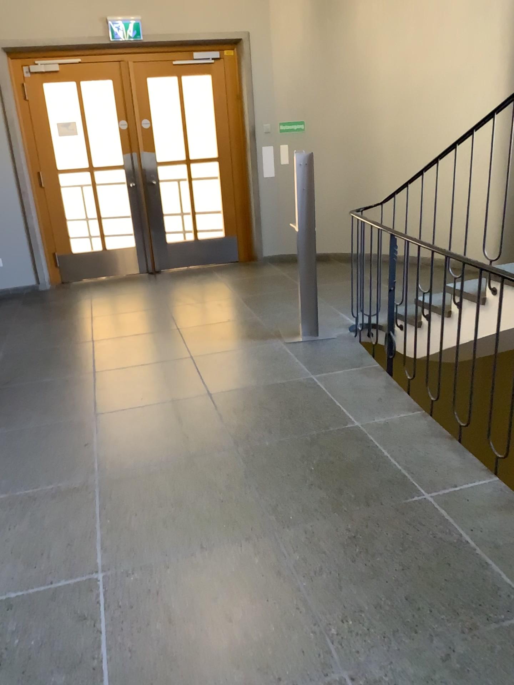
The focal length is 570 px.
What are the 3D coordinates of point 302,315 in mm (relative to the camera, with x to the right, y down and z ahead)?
(352, -145, 4320)

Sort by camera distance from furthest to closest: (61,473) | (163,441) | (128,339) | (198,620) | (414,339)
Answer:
(128,339), (414,339), (163,441), (61,473), (198,620)

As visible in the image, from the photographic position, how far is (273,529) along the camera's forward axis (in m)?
2.33

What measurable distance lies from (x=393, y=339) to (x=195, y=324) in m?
1.86

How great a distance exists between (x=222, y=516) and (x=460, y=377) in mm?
1342

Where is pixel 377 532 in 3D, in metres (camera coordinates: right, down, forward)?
(0.48, 0.78, 2.27)

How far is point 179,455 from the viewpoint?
9.55 ft

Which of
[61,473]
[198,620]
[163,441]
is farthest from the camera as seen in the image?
[163,441]

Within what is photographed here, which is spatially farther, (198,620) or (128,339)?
(128,339)

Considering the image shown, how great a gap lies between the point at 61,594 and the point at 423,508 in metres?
1.45

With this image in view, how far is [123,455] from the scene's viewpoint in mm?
2934

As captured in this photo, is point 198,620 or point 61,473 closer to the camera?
point 198,620

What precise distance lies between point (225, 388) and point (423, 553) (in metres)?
1.76

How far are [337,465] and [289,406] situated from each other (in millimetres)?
670

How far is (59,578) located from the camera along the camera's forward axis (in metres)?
2.15

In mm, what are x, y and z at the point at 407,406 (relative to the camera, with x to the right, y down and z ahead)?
(851, 404, 3230)

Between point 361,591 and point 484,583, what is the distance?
1.43ft

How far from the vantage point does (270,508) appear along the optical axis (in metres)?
2.46

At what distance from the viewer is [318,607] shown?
194 centimetres

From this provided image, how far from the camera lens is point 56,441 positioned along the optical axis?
10.1 ft

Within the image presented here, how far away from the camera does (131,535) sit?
234 centimetres

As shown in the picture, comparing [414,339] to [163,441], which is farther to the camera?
[414,339]

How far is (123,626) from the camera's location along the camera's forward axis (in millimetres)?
1913
